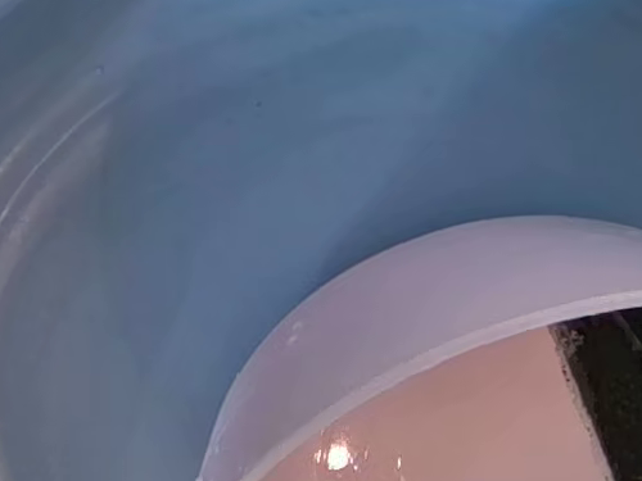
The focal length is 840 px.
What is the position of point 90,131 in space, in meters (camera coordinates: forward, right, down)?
(0.130, -0.037, -0.018)

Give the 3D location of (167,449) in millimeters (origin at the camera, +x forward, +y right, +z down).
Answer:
(158, -30, 41)

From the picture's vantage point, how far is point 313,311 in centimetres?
13.8

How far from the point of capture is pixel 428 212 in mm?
144

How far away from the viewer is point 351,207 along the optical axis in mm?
142

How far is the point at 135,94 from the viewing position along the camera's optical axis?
5.08 inches

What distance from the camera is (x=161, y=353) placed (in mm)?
150

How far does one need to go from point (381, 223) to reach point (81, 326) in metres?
0.056

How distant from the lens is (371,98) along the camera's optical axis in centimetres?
13.6

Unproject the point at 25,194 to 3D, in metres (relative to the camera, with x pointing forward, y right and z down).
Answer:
(0.132, -0.049, -0.008)

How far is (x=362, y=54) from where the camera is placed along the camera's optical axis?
133 mm

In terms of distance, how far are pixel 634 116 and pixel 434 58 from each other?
0.036m

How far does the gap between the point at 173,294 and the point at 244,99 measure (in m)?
0.036

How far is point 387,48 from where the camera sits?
133mm

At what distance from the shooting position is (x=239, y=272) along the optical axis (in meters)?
0.143

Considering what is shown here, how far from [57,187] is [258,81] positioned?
0.121 feet

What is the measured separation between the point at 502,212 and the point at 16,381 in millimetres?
91
